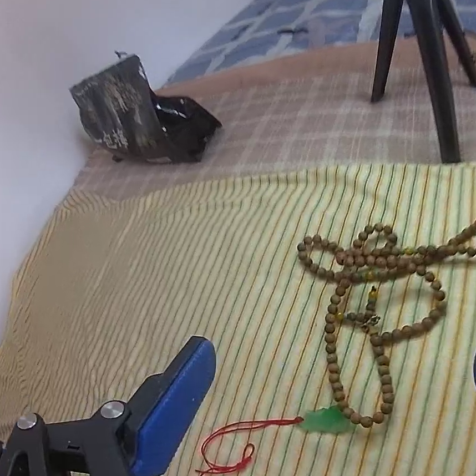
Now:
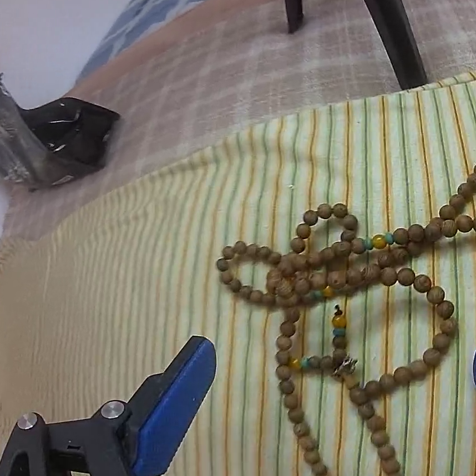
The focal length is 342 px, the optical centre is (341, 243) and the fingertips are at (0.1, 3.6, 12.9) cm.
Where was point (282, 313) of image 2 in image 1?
[336, 285]
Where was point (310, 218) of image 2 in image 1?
[368, 230]
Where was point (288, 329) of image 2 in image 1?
[340, 291]
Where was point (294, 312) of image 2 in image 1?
[345, 284]
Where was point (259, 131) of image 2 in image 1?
[342, 170]
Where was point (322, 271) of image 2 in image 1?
[369, 263]
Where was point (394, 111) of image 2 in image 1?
[434, 177]
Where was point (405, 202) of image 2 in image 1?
[428, 233]
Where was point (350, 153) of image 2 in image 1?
[401, 197]
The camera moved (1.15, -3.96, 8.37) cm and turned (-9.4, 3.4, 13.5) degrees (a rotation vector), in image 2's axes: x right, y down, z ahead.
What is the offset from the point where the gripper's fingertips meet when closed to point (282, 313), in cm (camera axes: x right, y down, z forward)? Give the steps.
Match in image 1: (336, 285)
Lens distortion: small
Corrected for the turn = (336, 285) rotated by (9.4, -3.4, -13.5) degrees = (319, 232)
Shift in y = 232 − 313 = -81 px
Pixels from centre = 232 − 243 = -11 px
Depth = (focal length × move down − pixels from centre × move ahead) / shift = (342 × (-3.96) − (-11) × 8.37) / (-81) = (-1354.32 − (-92.07)) / (-81) = -1262.25 / (-81) = 15.6 cm
Right of the camera ≈ -2.8 cm
Down from the camera ≈ 3.3 cm
From the fingertips = (right, down, depth) − fingertips = (-2.8, 3.3, 15.6) − (0.1, 3.6, 12.9) = (-2.9, -0.3, 2.7) cm
Would the fingertips close on that exact spot? no
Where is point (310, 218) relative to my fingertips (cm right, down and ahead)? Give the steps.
Match in image 1: (368, 230)
Lens distortion: small
Corrected for the turn = (368, 230) rotated by (9.4, -3.4, -13.5) degrees = (338, 170)
Shift in y = 170 − 218 = -48 px
Pixels from centre = 170 − 243 = -73 px
Depth = (focal length × move down − pixels from centre × move ahead) / shift = (342 × (-3.96) − (-73) × 8.37) / (-48) = (-1354.32 − (-611.01)) / (-48) = -743.31 / (-48) = 15.5 cm
Right of the camera = (x − centre x) × depth / focal length = (310 − 341) × 15.5 / 342 = -1.4 cm
Down from the camera = (y − centre y) × depth / focal length = (218 − 243) × 15.5 / 342 = -1.1 cm
From the fingertips = (right, down, depth) − fingertips = (-1.4, -1.1, 15.5) − (0.1, 3.6, 12.9) = (-1.5, -4.7, 2.6) cm
Would the fingertips close on that exact spot? no
